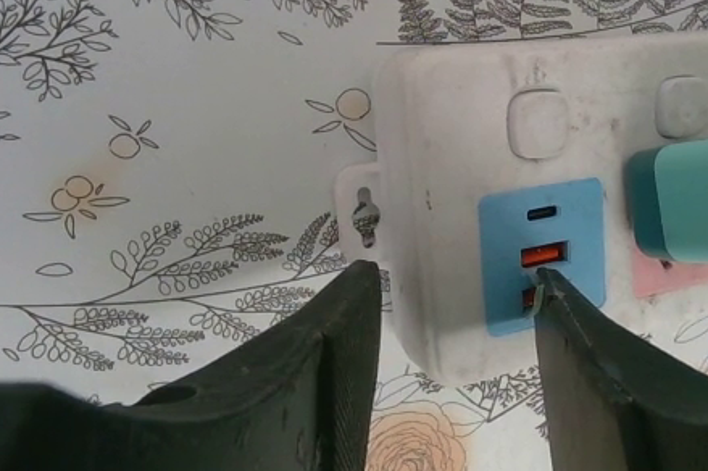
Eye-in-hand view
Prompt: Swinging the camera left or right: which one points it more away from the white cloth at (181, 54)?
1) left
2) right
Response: 2)

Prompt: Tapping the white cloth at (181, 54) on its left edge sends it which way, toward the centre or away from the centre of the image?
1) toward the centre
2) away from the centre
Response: 1)

